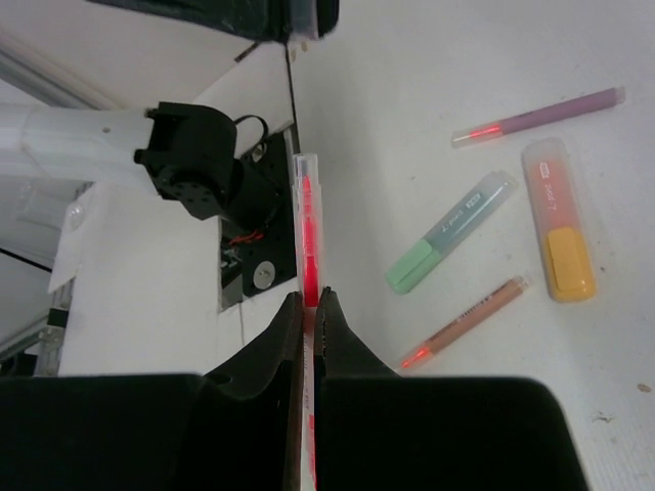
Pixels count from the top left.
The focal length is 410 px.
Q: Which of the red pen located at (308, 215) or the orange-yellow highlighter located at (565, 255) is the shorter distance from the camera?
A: The red pen.
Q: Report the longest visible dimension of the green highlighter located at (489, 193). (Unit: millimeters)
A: 121 mm.
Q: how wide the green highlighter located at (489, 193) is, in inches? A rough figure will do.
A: 1 in.
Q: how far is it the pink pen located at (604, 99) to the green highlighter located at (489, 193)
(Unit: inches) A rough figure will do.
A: 4 in.
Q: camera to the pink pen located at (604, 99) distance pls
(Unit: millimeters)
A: 278 mm.
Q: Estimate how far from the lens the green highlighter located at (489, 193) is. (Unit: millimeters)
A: 298 mm.
